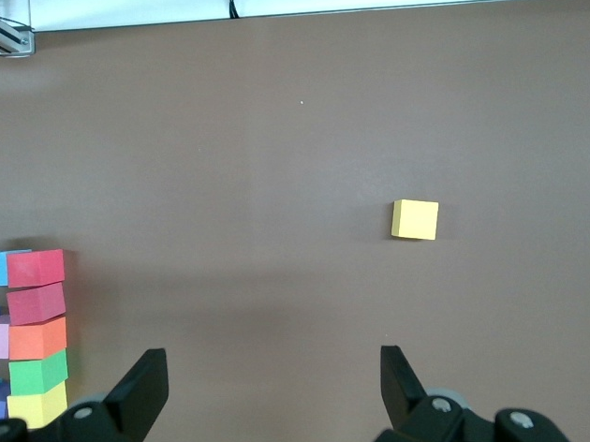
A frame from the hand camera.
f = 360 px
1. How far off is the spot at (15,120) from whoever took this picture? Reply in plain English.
It's 70.0 cm away.
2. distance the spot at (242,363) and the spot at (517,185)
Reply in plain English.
Estimated: 59.7 cm.
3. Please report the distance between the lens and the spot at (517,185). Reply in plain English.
I'd say 63.9 cm.
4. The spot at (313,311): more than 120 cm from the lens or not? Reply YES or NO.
NO
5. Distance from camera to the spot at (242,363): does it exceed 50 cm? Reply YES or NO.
YES
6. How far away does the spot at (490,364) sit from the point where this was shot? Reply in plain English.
About 64.6 cm from the camera.
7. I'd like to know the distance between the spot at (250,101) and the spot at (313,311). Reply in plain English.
Roughly 40.4 cm in a straight line.
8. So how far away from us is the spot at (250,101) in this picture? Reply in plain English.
Around 66.9 cm.
